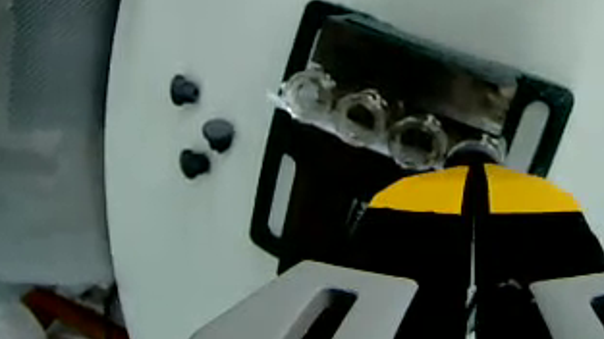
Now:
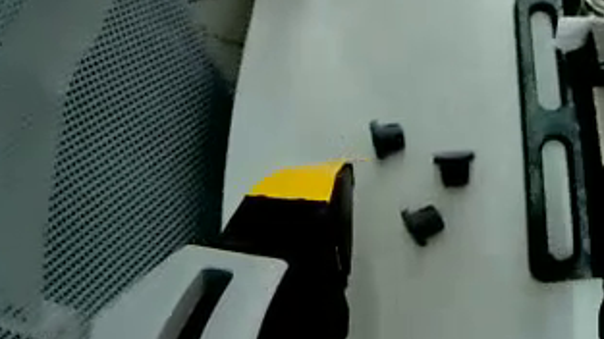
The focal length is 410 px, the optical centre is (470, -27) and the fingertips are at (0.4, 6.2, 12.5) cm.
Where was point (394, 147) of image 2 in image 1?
[188, 100]
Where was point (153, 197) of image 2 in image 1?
[77, 53]
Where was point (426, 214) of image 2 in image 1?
[196, 161]
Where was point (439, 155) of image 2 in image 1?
[213, 121]
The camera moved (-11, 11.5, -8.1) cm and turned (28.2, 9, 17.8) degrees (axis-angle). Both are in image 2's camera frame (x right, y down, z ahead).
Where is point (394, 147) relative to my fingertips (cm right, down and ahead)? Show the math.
Same point in image 1: (188, 100)
Lens distortion: too large to triangulate
Estimated depth ≈ 17.7 cm
Right of the camera ≈ -3.6 cm
Down from the camera ≈ 8.1 cm
From the fingertips = (right, down, depth) - fingertips = (-3.6, 8.1, 17.7) - (0.4, 6.2, 12.5) = (-4.0, 1.9, 5.2) cm
Between the fingers? no
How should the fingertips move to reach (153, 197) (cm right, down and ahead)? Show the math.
Same point in image 1: (77, 53)
Lens distortion: too large to triangulate
Estimated depth ≈ 15.3 cm
Right of the camera ≈ -18.0 cm
Down from the camera ≈ 12.7 cm
From the fingertips = (right, down, depth) - fingertips = (-18.0, 12.7, 15.3) - (0.4, 6.2, 12.5) = (-18.4, 6.5, 2.8) cm
Between the fingers? no
